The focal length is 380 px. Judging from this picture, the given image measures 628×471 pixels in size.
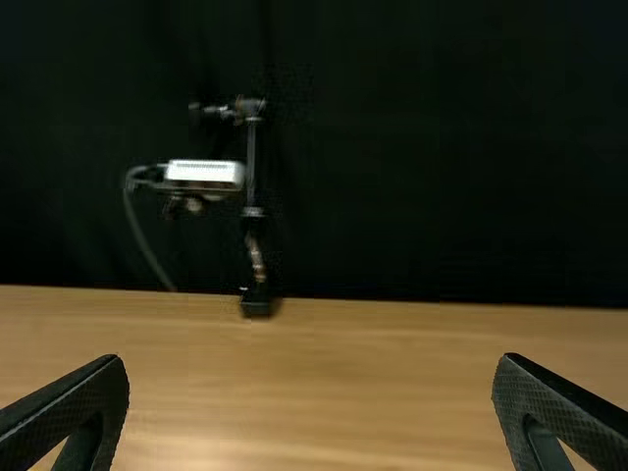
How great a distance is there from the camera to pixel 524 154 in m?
0.532

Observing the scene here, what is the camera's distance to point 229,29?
0.514 m

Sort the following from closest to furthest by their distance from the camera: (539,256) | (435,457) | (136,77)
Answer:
(435,457) < (136,77) < (539,256)

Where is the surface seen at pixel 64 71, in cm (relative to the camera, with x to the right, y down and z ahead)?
(-37.8, -25.8, 58.4)

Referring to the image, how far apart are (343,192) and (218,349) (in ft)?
1.014

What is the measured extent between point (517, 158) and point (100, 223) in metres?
0.739

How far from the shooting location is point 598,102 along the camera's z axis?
479mm

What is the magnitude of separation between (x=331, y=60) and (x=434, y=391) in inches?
17.65

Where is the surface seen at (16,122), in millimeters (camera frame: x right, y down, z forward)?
(-505, -200, 652)

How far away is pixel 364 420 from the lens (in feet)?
1.446

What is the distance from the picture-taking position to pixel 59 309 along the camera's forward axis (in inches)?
25.15

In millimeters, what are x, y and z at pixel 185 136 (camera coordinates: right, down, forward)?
(-195, -161, 608)

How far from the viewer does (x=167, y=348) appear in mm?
550

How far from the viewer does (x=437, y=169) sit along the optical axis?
56.9 cm

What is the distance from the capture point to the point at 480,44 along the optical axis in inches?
18.44

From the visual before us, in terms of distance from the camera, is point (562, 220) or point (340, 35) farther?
point (562, 220)

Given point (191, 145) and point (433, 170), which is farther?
point (191, 145)

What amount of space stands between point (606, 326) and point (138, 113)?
75.1 centimetres

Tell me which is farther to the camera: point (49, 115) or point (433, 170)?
point (49, 115)

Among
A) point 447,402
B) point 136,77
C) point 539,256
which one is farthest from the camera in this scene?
point 539,256

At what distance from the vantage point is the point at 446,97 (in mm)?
511

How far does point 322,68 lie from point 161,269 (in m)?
0.509

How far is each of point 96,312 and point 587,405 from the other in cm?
69.4
